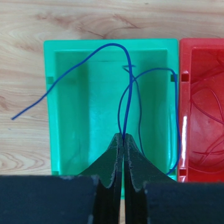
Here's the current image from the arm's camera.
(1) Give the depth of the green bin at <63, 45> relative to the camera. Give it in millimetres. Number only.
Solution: 180
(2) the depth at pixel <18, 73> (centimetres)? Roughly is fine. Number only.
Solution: 27
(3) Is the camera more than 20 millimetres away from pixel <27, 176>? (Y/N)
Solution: Y.
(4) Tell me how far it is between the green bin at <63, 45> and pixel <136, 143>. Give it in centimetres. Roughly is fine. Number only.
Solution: 15
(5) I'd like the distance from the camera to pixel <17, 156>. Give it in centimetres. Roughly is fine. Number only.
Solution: 28
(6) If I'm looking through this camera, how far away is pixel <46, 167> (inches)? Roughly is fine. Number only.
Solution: 11
